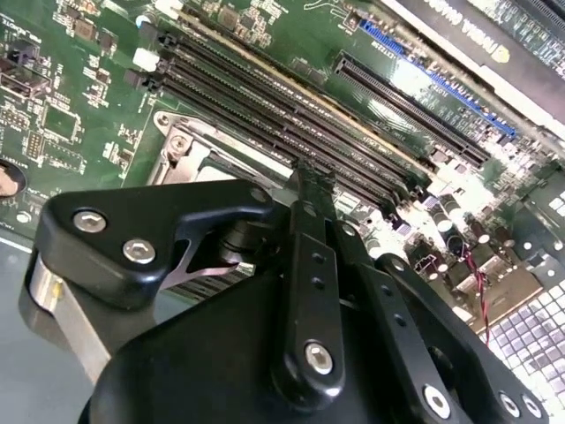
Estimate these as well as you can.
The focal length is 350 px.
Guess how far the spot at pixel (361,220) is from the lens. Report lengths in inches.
8.0 inches.
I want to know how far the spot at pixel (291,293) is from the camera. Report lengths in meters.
0.075 meters.
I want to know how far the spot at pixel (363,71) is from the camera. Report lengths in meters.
0.149 meters.
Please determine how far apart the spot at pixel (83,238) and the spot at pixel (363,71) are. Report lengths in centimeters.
12.8 centimeters.
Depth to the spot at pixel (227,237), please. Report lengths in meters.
0.107 meters.
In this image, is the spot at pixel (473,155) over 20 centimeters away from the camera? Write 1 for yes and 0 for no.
0
